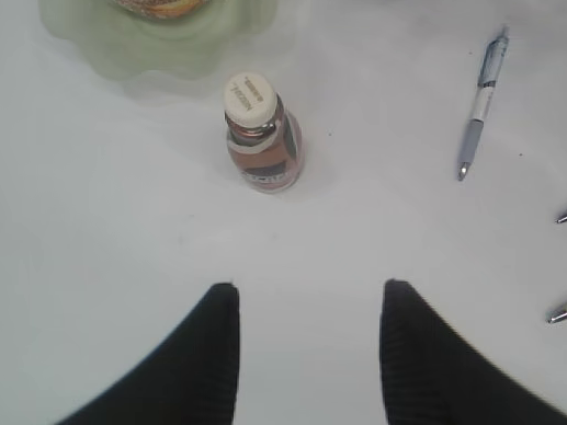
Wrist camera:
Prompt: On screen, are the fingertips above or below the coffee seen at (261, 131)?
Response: below

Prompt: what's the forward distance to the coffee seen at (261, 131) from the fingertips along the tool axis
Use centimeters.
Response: 22.8cm

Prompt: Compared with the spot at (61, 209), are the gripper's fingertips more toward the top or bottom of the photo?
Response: bottom

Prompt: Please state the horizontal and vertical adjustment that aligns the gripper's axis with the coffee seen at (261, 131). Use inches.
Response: left: 1.1in, down: 0.9in

